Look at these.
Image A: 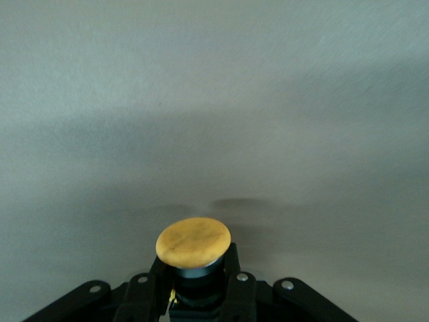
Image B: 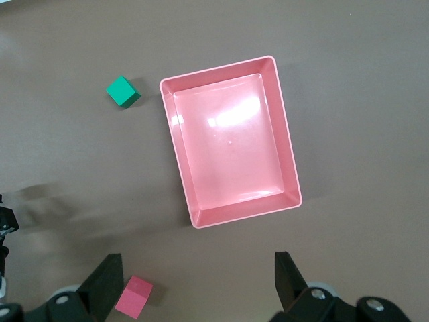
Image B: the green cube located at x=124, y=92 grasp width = 2.5 inches.
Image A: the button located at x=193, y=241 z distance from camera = 5.3 inches.
